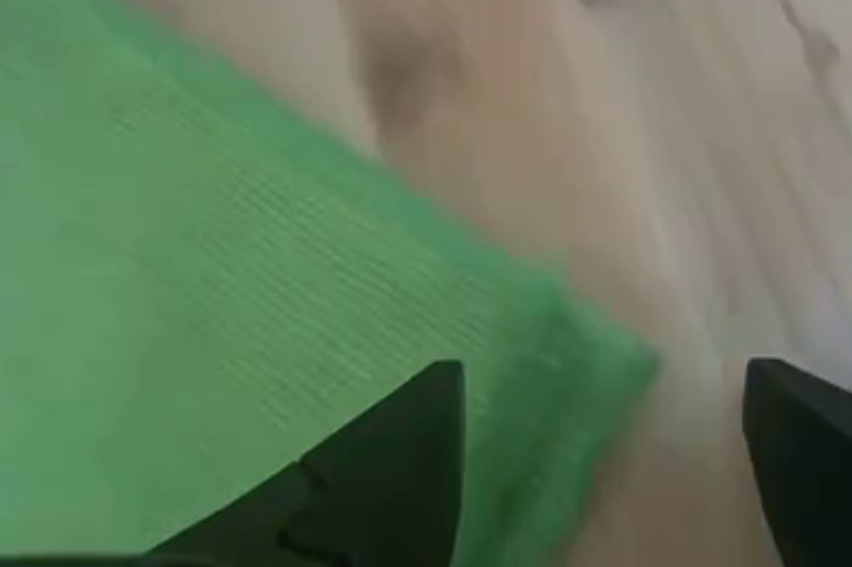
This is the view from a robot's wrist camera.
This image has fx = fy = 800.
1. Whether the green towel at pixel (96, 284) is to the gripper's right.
No
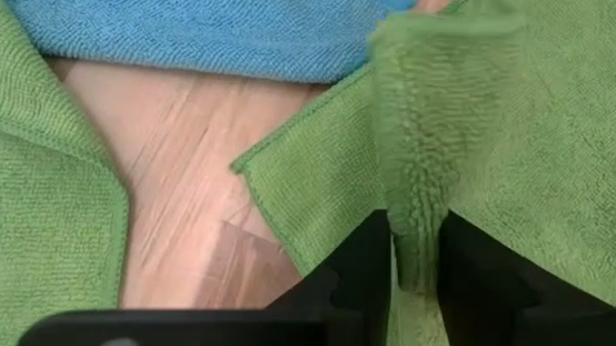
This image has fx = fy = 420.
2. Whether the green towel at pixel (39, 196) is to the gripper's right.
No
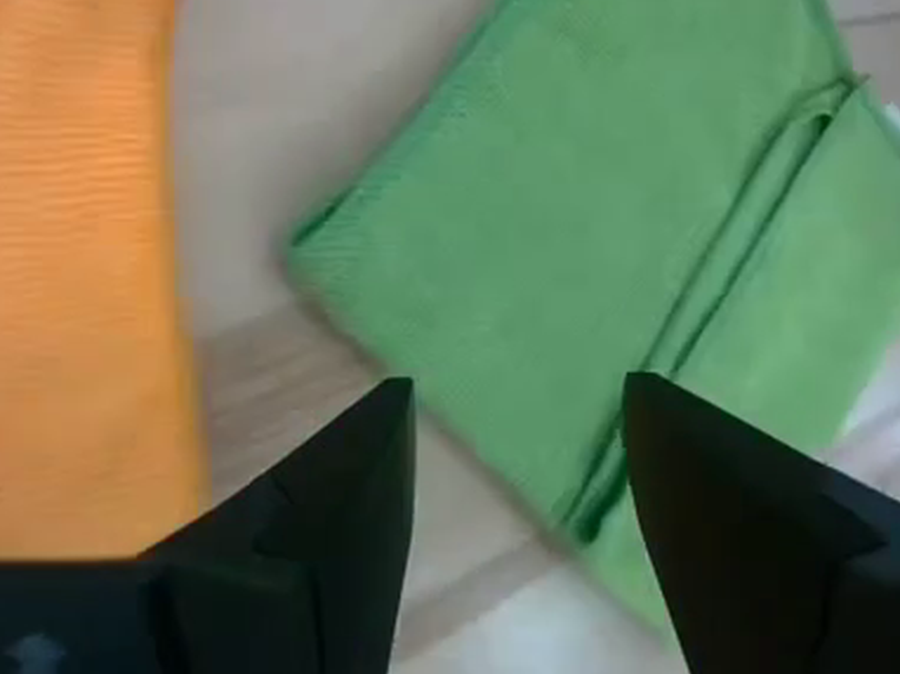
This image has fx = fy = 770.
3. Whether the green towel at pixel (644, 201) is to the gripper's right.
Yes
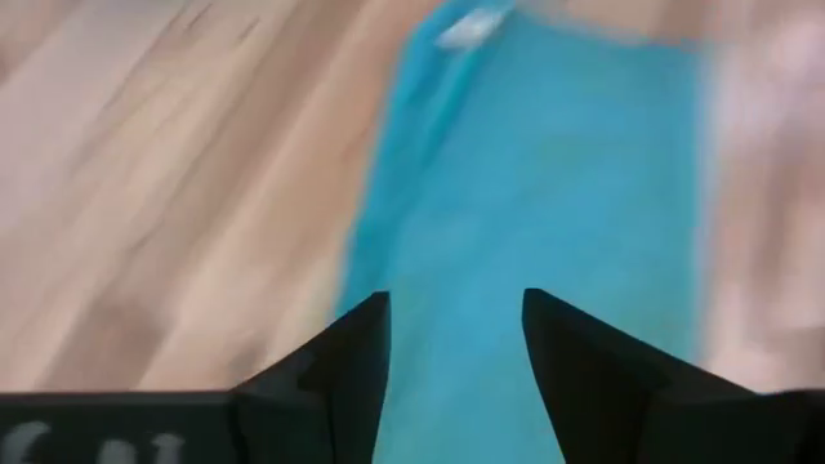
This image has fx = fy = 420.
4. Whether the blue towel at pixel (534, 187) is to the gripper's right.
Yes
